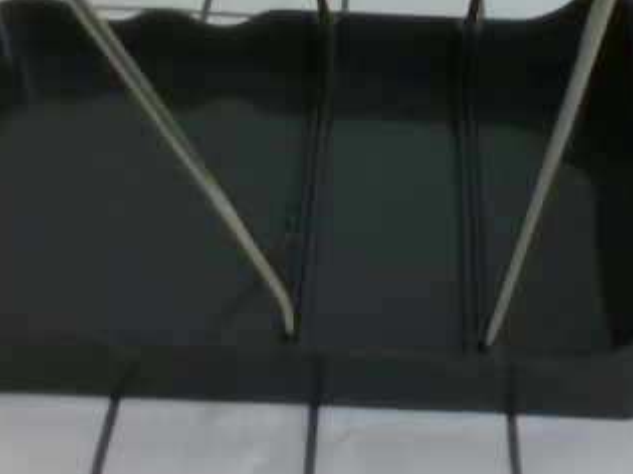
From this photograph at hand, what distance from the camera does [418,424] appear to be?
307mm

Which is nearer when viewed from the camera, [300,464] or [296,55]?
[300,464]

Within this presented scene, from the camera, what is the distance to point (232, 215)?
36.1 centimetres

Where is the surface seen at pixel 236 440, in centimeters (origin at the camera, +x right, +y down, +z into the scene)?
(-2.0, 5.0, 30.5)

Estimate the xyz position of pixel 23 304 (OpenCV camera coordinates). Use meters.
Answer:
(-0.079, 0.018, 0.340)

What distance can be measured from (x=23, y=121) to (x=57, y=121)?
1.1 cm

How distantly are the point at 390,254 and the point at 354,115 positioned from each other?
63 millimetres

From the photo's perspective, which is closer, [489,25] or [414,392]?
[414,392]

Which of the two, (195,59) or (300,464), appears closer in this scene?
(300,464)

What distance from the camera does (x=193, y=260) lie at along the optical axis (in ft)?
1.150

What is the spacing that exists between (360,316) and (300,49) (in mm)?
114

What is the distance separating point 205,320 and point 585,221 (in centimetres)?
11.4

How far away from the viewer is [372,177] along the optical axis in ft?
1.220

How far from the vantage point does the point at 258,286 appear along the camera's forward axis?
1.124ft

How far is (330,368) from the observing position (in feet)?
0.973

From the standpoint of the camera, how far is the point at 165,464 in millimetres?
301

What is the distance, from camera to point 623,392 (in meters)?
0.295

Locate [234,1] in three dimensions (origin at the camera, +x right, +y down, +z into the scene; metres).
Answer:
(-0.030, -0.087, 0.448)

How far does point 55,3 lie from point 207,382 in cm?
15.9

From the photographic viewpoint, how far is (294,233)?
0.356 meters

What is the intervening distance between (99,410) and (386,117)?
13.8cm
